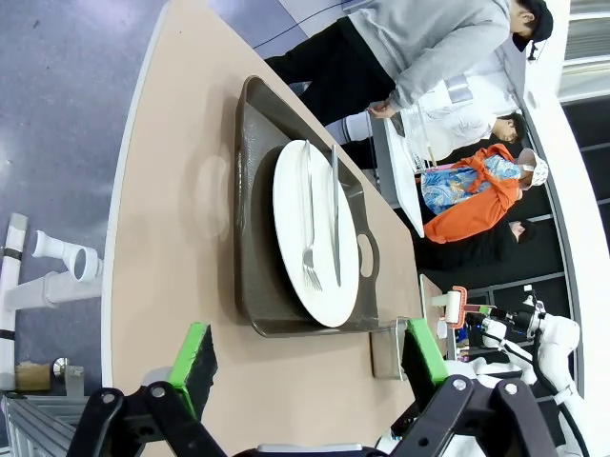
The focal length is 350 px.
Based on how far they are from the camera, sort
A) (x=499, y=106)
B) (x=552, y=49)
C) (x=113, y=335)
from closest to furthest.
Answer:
(x=113, y=335), (x=552, y=49), (x=499, y=106)

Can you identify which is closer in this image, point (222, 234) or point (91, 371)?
point (222, 234)

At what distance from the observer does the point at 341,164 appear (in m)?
0.595

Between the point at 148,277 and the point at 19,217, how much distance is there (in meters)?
0.944

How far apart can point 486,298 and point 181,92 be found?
5.143 meters

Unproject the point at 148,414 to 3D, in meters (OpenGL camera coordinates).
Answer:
(-0.045, -0.052, -0.083)

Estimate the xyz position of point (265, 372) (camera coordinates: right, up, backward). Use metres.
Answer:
(-0.040, -0.141, -0.330)

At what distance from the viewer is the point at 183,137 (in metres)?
0.291

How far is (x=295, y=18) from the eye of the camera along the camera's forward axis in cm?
275.7

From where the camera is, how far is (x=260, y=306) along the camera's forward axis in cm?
34.1

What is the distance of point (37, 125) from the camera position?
864 millimetres

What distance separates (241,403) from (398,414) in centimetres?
60.4

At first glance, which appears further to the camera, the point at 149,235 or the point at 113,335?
the point at 149,235

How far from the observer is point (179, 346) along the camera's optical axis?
9.56 inches

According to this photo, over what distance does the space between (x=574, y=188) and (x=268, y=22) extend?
4272 mm

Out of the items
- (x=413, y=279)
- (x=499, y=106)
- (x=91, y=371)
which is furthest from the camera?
(x=499, y=106)

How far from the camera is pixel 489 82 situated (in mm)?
3833

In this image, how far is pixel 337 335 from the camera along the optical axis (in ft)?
1.660

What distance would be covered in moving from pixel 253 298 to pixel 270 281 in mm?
37

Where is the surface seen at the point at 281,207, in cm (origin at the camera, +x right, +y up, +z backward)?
(-2.5, 3.0, -38.3)

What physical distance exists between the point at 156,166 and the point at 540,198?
209.50 inches

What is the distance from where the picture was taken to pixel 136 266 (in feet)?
0.736
